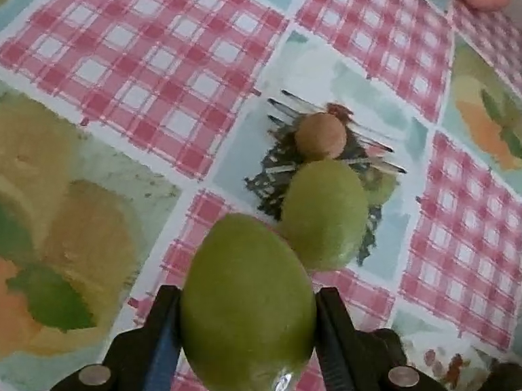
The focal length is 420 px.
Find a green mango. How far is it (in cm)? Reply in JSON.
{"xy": [249, 301], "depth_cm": 9.8}
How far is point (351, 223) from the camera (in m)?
0.177
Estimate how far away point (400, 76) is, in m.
0.265
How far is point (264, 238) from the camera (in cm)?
11.0
